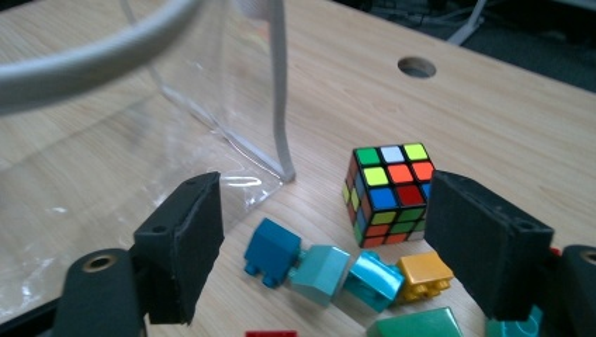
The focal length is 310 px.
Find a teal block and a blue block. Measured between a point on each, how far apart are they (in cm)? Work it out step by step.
Teal block: pixel (319, 270), depth ≈ 19.7 cm
Blue block: pixel (271, 252), depth ≈ 20.8 cm
Difference across the image ≈ 3.3 cm
Depth difference = 20.8 − 19.7 = 1.1 cm
Straight-line distance = √(difference across the image² + depth difference²) = √(3.3² + 1.1²) = 3.5 cm
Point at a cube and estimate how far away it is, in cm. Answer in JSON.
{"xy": [388, 191], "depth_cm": 20.4}
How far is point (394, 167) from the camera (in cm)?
21.6
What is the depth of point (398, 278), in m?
0.19
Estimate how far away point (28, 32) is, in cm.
42.2
